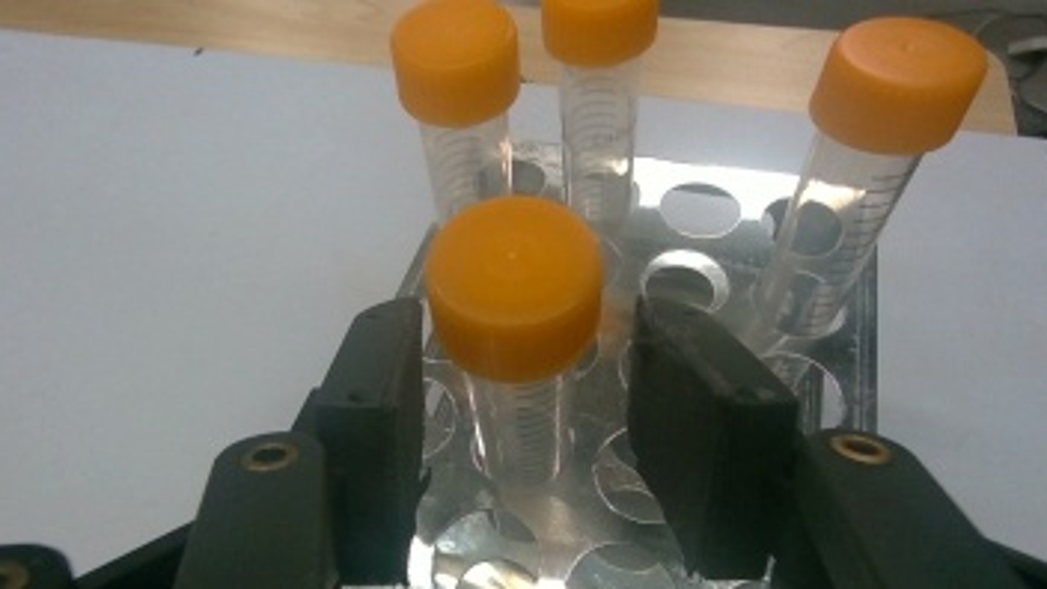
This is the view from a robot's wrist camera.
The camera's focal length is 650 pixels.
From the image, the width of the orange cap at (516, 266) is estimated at 2.0 centimeters.
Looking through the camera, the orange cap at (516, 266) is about 7.2 centimeters away.
